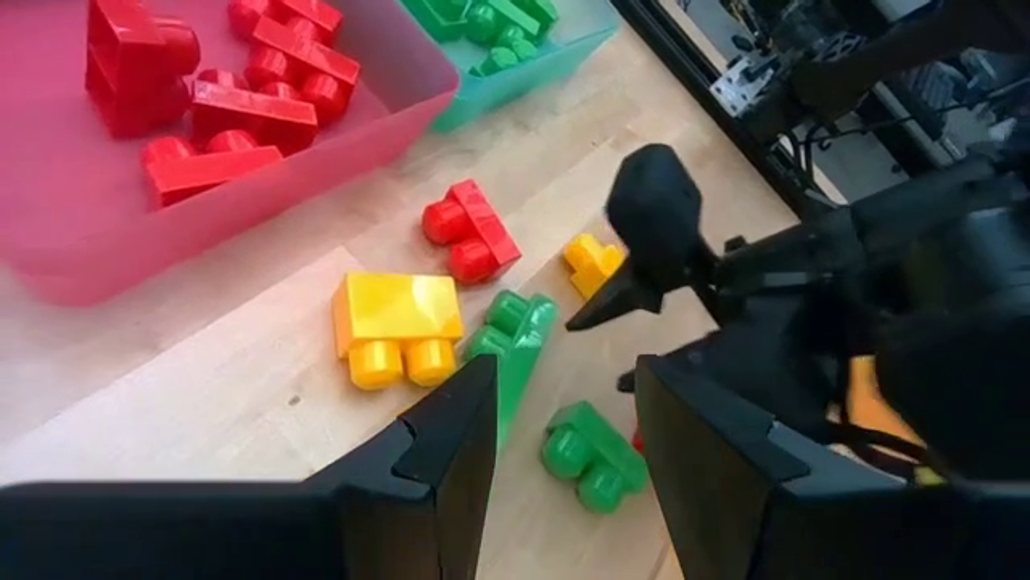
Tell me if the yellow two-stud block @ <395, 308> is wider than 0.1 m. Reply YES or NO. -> NO
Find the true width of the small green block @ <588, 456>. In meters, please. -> 0.041 m
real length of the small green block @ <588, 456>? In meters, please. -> 0.063 m
